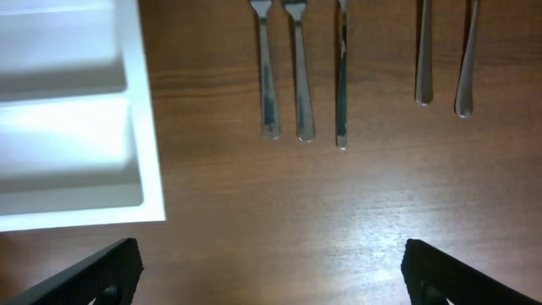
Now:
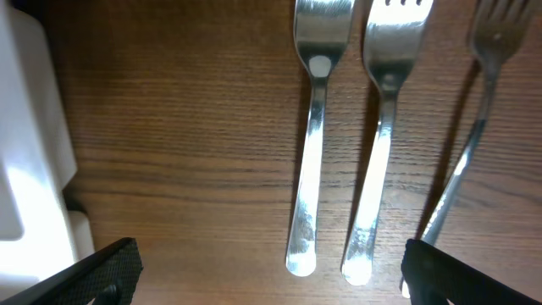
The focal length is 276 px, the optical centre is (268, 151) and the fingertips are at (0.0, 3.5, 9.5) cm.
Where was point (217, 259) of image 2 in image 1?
[221, 137]
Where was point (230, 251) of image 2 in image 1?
[230, 129]
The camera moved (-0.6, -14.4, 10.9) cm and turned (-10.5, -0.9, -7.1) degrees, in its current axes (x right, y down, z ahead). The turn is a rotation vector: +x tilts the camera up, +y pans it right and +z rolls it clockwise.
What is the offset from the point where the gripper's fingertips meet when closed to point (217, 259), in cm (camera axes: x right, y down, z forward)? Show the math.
Match in image 1: (221, 137)
Lens distortion: small
With the camera's turn undone = (221, 137) rotated by (10.5, 0.9, 7.1) degrees = (230, 80)
Parallax in y = 80 - 259 = -179 px
Pixels from centre = 80 - 151 = -71 px
Depth = (focal length * move down - pixels from centre * move ahead) / parallax = (276 * (-14.4) - (-71) * 10.9) / (-179) = (-3974.4 - (-773.9)) / (-179) = -3200.5 / (-179) = 17.9 cm
Right of the camera = (x - centre x) * depth / focal length = (217 - 268) * 17.9 / 276 = -3.3 cm
Down from the camera = (y - centre y) * depth / focal length = (259 - 151) * 17.9 / 276 = 7.0 cm
Offset = (right, down, depth) - fingertips = (-3.3, 7.0, 17.9) - (0.0, 3.5, 9.5) = (-3.3, 3.5, 8.4) cm
Would closing now pinch that exact spot? no
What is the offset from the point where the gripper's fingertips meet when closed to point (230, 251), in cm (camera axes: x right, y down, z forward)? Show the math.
Match in image 1: (230, 129)
Lens distortion: small
With the camera's turn undone = (230, 129) rotated by (10.5, 0.9, 7.1) degrees = (240, 72)
Parallax in y = 72 - 251 = -179 px
Pixels from centre = 72 - 151 = -79 px
Depth = (focal length * move down - pixels from centre * move ahead) / parallax = (276 * (-14.4) - (-79) * 10.9) / (-179) = (-3974.4 - (-861.1)) / (-179) = -3113.3 / (-179) = 17.4 cm
Right of the camera = (x - centre x) * depth / focal length = (230 - 268) * 17.4 / 276 = -2.4 cm
Down from the camera = (y - centre y) * depth / focal length = (251 - 151) * 17.4 / 276 = 6.3 cm
Offset = (right, down, depth) - fingertips = (-2.4, 6.3, 17.4) - (0.0, 3.5, 9.5) = (-2.4, 2.8, 7.9) cm
Would closing now pinch that exact spot? no
